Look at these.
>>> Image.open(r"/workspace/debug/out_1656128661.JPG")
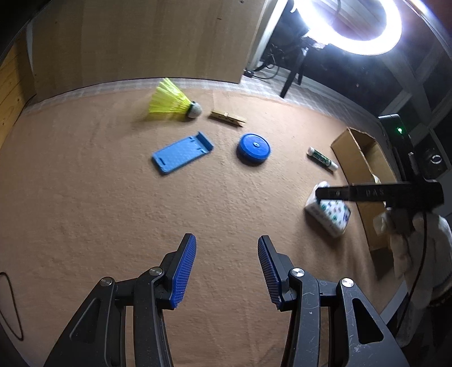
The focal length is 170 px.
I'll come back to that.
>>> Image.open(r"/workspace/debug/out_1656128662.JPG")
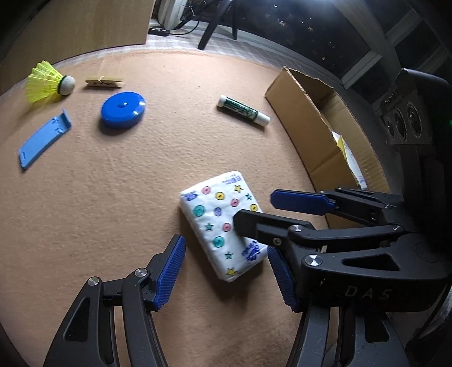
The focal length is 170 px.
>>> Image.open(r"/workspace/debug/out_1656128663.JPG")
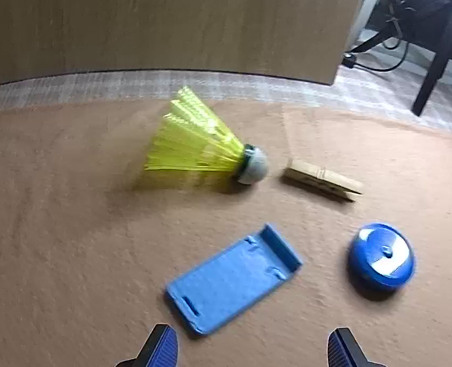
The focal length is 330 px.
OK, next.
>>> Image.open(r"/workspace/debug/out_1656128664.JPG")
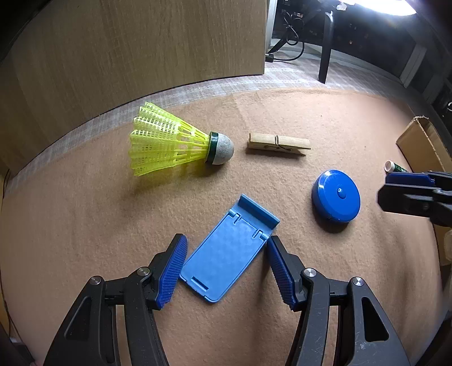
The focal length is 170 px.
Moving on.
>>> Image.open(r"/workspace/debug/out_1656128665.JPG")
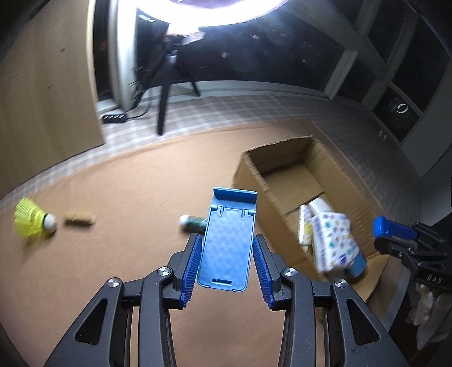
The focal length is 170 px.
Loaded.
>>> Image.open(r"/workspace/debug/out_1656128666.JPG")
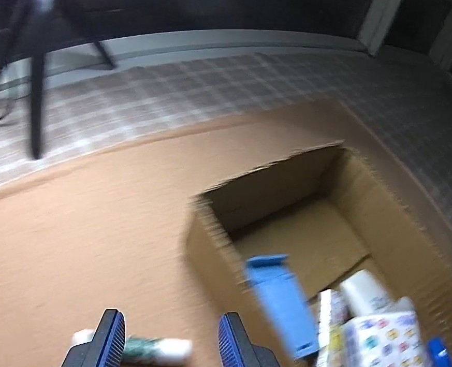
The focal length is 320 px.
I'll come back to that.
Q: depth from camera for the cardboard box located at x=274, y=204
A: 10.6 in.
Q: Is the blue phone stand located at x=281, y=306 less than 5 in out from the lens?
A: Nope.
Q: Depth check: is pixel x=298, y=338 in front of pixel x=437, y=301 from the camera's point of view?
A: Yep.
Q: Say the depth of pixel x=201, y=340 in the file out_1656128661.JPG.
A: 5.2 in.
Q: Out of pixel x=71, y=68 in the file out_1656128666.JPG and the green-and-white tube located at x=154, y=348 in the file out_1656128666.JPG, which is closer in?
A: The green-and-white tube located at x=154, y=348 in the file out_1656128666.JPG.
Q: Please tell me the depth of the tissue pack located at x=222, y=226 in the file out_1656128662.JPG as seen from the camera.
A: 4.8 in.
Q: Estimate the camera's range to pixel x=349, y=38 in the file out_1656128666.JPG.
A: 30.2 in.
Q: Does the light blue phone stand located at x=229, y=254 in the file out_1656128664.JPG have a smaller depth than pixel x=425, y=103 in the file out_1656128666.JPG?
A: Yep.
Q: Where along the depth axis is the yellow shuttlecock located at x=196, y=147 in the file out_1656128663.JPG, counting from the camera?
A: 8.2 in.
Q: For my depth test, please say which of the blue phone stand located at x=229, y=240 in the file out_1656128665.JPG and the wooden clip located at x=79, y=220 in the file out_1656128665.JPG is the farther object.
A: The wooden clip.
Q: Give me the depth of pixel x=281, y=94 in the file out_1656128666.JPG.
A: 17.9 in.
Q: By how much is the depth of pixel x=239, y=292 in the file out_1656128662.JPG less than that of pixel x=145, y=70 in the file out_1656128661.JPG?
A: 5.7 in.
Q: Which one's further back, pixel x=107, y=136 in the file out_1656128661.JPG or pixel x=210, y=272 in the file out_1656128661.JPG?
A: Pixel x=107, y=136 in the file out_1656128661.JPG.
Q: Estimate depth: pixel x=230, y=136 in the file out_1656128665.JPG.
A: 13.1 in.
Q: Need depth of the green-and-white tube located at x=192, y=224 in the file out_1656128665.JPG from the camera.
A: 8.2 in.
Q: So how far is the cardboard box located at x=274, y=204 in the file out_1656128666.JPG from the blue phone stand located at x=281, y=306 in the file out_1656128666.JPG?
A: 3.6 in.
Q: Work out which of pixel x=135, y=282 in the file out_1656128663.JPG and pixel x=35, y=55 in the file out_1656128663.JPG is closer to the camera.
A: Pixel x=135, y=282 in the file out_1656128663.JPG.
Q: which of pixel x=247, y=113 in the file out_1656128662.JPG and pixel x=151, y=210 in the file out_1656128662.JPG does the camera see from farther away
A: Pixel x=247, y=113 in the file out_1656128662.JPG.
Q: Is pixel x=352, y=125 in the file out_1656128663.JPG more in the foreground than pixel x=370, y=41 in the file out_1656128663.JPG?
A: Yep.
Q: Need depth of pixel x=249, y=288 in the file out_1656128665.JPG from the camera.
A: 7.5 in.
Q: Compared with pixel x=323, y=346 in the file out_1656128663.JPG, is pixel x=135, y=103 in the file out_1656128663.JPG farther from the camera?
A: Yep.
